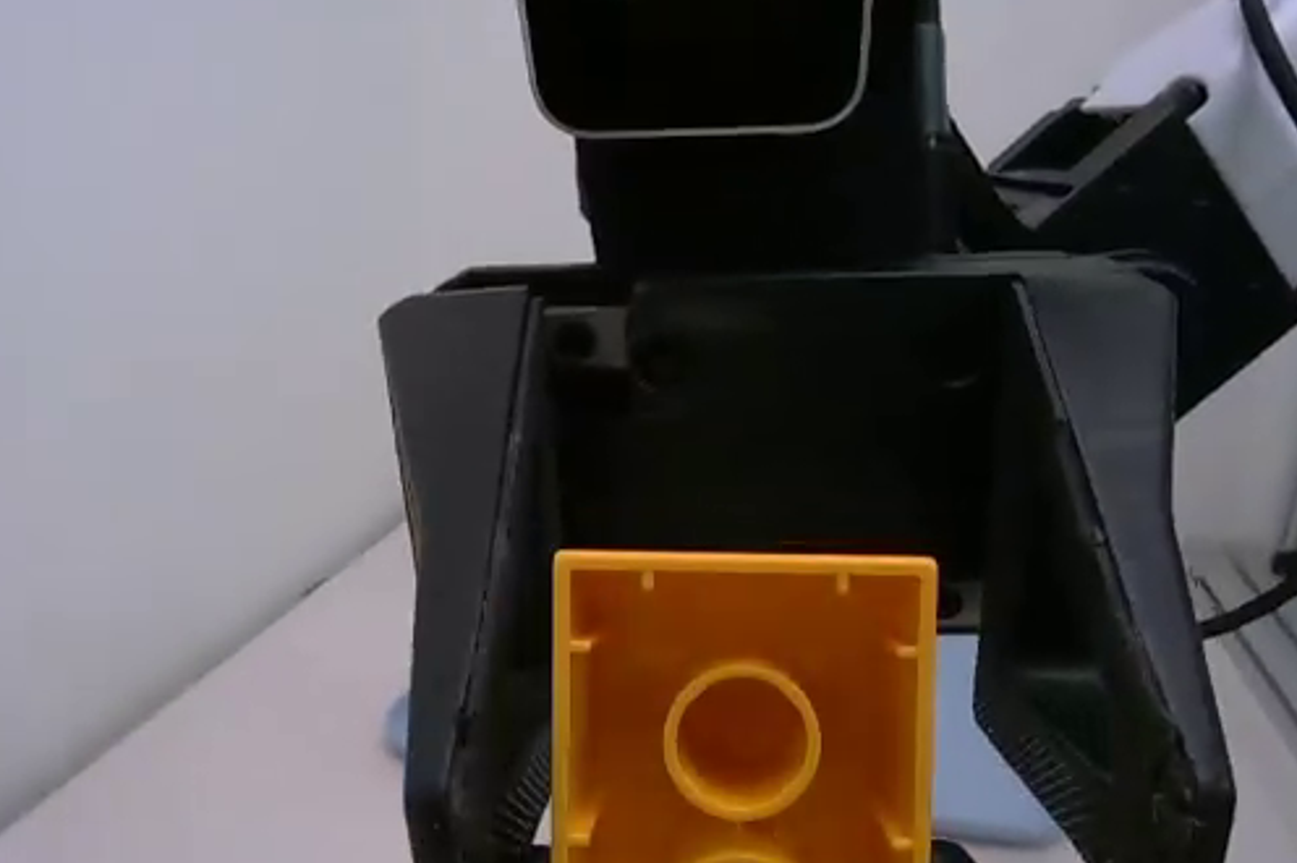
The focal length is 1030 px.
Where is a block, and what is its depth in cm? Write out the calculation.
Position in the image: (741, 851)
Endpoints: (555, 850), (928, 855)
Size in the image = √((928 − 555)² + (855 − 850)²) = 373 px
True size ≈ 3.0 cm
Depth = focal length × true size / size in the image = 1030 × 3.0 / 373 = 8.3 cm
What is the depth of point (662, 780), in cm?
8.4
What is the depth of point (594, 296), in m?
0.14
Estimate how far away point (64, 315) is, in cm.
53.1
